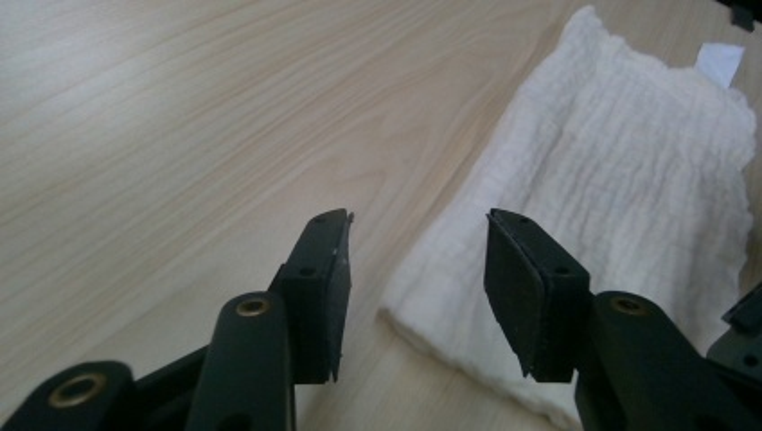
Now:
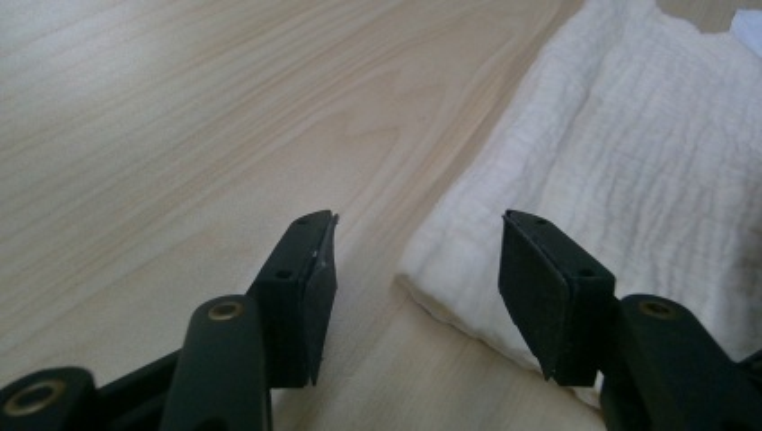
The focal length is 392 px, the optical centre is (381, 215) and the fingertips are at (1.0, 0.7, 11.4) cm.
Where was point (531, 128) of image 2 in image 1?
[505, 167]
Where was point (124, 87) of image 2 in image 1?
[127, 142]
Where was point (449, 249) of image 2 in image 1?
[427, 284]
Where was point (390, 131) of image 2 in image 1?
[377, 175]
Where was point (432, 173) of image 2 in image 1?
[415, 213]
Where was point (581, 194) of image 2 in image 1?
[555, 227]
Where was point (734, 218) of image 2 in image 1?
[700, 245]
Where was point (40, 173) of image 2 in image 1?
[49, 227]
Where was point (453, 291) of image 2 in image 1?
[432, 324]
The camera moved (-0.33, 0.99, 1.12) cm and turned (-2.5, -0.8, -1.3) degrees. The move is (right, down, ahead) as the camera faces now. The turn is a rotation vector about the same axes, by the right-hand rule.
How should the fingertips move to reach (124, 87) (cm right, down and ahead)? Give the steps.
Match in image 1: (127, 142)
Lens distortion: small
Corrected for the turn = (127, 142) rotated by (2.5, 0.8, 1.3) degrees = (134, 119)
Shift in y = 119 - 87 = 32 px
Pixels from centre = 119 - 215 = -96 px
Depth = (focal length * move down - pixels from centre * move ahead) / shift = (392 * 0.99 - (-96) * 1.12) / 32 = (388.08 - (-107.52)) / 32 = 495.6 / 32 = 15.5 cm
Right of the camera ≈ -10.3 cm
Down from the camera ≈ -5.2 cm
From the fingertips = (right, down, depth) - fingertips = (-10.3, -5.2, 15.5) - (1.0, 0.7, 11.4) = (-11.3, -5.9, 4.1) cm
Between the fingers? no
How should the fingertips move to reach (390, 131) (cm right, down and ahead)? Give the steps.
Match in image 1: (377, 175)
Lens distortion: small
Corrected for the turn = (377, 175) rotated by (2.5, 0.8, 1.3) degrees = (384, 158)
Shift in y = 158 - 131 = 27 px
Pixels from centre = 158 - 215 = -57 px
Depth = (focal length * move down - pixels from centre * move ahead) / shift = (392 * 0.99 - (-57) * 1.12) / 27 = (388.08 - (-63.84)) / 27 = 451.92 / 27 = 16.7 cm
Right of the camera = (x - centre x) * depth / focal length = (390 - 381) * 16.7 / 392 = 0.4 cm
Down from the camera = (y - centre y) * depth / focal length = (131 - 215) * 16.7 / 392 = -3.6 cm
From the fingertips = (right, down, depth) - fingertips = (0.4, -3.6, 16.7) - (1.0, 0.7, 11.4) = (-0.6, -4.3, 5.3) cm
Between the fingers? no
